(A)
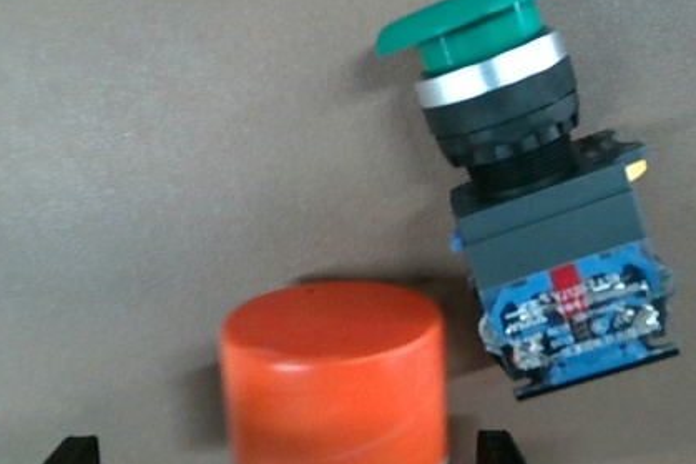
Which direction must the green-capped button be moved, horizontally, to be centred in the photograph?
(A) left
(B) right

(A)

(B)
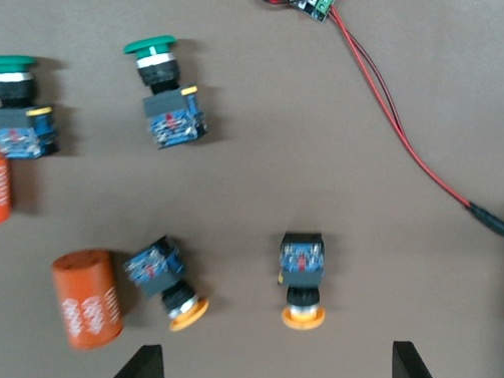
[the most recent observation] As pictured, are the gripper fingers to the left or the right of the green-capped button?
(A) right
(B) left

(A)

